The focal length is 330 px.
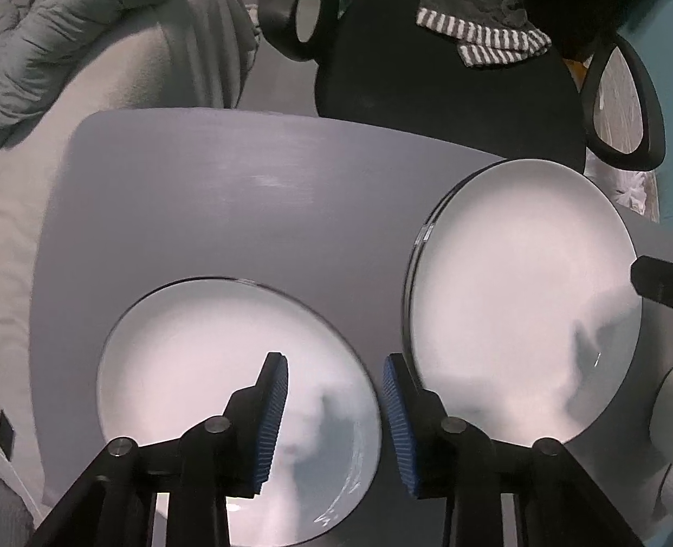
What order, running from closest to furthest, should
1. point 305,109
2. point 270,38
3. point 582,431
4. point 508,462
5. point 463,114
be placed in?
point 508,462
point 582,431
point 270,38
point 463,114
point 305,109

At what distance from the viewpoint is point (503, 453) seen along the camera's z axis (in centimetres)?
6.9

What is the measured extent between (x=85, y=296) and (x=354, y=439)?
0.697 ft

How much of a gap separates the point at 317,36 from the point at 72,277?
0.490 m

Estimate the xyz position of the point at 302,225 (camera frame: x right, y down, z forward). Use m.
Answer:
(-0.021, -0.029, 0.201)

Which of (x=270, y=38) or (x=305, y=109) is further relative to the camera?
(x=305, y=109)

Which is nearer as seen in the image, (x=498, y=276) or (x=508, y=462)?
(x=508, y=462)

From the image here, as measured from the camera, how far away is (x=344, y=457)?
0.170 metres

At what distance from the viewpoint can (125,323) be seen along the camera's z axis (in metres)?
0.166

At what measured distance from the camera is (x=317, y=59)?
1.498 ft

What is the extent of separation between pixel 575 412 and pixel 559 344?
4.9 centimetres

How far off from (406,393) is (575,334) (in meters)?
0.164

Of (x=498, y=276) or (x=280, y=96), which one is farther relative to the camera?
(x=280, y=96)

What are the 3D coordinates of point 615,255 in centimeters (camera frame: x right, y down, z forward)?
(18.4, -1.2, 16.2)

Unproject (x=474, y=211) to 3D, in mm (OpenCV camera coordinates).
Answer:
(76, -34, 170)

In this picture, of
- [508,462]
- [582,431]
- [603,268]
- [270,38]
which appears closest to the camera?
[508,462]

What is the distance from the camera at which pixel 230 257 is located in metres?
0.199

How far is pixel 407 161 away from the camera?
203mm

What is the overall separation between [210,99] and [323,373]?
88.9cm

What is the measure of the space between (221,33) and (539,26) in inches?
31.51

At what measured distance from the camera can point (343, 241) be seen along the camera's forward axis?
0.200 metres

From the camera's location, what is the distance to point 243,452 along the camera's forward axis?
7.3cm

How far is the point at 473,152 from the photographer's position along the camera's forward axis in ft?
0.668
